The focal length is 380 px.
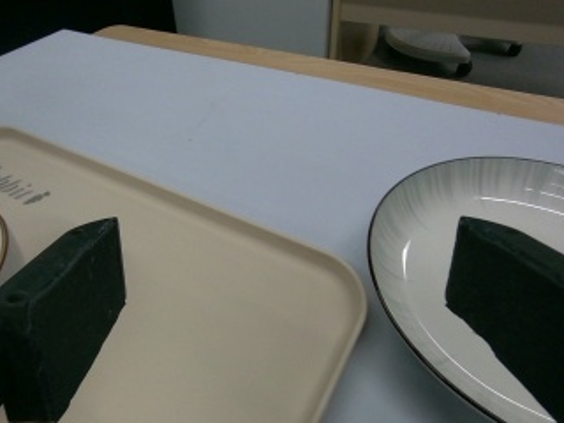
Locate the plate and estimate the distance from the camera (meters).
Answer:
(425, 219), 0.242 meters

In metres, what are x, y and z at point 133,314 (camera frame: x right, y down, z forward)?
(-0.083, 0.057, 0.205)

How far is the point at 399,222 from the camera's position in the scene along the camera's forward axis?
23.1cm

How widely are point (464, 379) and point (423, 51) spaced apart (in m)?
1.733

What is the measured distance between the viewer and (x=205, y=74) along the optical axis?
0.429 metres

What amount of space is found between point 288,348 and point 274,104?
253mm

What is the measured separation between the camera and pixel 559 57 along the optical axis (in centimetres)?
174.9

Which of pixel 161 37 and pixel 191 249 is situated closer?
pixel 191 249

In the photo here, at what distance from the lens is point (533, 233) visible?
240 mm

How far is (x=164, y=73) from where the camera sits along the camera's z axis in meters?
0.437

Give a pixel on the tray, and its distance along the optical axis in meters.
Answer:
(231, 298), 0.213 meters

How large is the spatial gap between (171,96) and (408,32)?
1.656m

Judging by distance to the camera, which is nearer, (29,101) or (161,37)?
(29,101)

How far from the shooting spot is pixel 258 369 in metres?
0.185

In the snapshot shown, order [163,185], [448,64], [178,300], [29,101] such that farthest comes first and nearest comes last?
1. [448,64]
2. [29,101]
3. [163,185]
4. [178,300]

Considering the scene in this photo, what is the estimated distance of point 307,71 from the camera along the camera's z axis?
470 mm

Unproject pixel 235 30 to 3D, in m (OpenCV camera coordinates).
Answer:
(-0.185, -0.707, 1.485)

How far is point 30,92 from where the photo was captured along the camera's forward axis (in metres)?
0.407

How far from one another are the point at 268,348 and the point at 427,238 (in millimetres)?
116
